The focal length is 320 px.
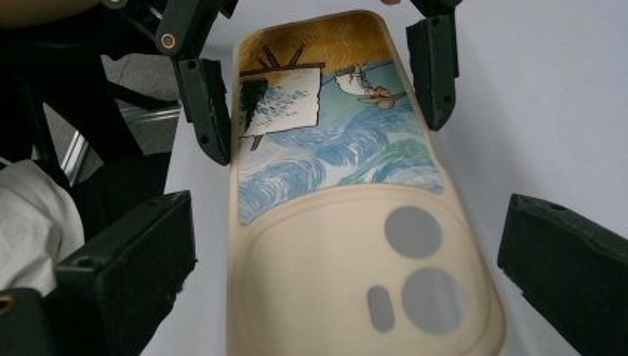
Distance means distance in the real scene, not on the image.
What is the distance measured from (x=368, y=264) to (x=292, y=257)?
2.4 cm

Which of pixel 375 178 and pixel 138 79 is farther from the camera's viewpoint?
pixel 138 79

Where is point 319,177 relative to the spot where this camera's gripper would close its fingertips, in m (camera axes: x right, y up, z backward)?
(-0.007, 0.007, -0.004)

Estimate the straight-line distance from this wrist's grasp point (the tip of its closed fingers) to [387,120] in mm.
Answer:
39

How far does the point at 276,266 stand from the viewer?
4.00 inches

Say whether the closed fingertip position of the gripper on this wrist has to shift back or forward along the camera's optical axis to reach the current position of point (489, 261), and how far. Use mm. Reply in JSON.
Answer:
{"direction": "forward", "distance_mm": 79}

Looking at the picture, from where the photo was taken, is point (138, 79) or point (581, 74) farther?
point (138, 79)

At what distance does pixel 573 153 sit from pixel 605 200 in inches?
1.48

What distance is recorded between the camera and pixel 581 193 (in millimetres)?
206

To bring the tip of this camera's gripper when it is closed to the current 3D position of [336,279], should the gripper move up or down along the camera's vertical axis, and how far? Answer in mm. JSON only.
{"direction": "down", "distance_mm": 25}

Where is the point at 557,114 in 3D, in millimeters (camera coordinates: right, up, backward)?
(185, 47, -242)

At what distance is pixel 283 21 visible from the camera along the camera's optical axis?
0.348 meters

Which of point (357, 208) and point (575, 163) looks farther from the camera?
point (575, 163)

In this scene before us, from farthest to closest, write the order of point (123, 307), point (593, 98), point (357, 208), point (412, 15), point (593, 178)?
point (412, 15) → point (593, 98) → point (593, 178) → point (357, 208) → point (123, 307)

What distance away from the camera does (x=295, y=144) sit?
0.126 metres

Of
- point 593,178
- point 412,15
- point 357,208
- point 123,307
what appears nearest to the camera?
point 123,307

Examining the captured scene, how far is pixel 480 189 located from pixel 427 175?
0.124 metres

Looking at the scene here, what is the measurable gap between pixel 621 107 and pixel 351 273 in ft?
0.886

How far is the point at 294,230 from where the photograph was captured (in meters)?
0.106

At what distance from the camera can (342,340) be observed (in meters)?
0.095

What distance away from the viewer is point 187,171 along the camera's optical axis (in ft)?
0.841

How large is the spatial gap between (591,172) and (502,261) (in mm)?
190

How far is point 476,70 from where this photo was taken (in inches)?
10.87

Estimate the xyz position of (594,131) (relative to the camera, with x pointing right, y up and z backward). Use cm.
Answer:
(20.3, 3.3, -23.0)

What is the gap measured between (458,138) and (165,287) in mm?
228

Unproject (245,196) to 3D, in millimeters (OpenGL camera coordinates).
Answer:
(-25, -7, -116)

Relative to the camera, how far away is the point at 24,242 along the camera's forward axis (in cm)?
27.3
